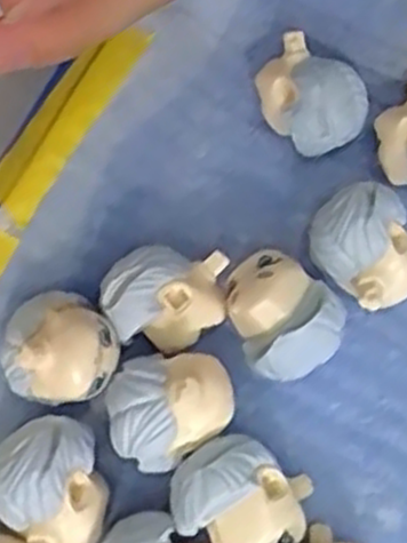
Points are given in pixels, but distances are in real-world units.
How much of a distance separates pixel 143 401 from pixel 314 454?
4.3 centimetres

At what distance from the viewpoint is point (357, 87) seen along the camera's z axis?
20.6 cm

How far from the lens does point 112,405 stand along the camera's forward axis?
0.190 metres

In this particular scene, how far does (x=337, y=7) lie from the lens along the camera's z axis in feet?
0.686

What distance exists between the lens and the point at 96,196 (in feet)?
0.678

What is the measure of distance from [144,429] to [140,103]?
77mm

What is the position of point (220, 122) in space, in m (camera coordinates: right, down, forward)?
(0.004, -0.038, 0.221)

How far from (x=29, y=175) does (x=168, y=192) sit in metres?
0.037

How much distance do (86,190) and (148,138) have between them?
0.068 feet

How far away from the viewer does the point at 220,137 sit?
0.220m

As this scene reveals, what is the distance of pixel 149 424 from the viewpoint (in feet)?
0.602

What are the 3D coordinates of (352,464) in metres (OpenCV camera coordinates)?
(0.034, 0.043, 0.198)

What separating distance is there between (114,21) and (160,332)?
6.9 centimetres

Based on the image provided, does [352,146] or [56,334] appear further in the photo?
[352,146]

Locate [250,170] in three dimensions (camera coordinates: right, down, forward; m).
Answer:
(0.012, -0.026, 0.221)

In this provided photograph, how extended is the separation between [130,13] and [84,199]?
50mm

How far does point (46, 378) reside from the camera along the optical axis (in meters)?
0.184

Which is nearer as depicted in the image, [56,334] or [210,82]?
[56,334]

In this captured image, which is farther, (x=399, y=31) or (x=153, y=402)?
(x=399, y=31)

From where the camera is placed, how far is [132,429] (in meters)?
0.185

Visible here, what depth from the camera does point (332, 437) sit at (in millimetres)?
200
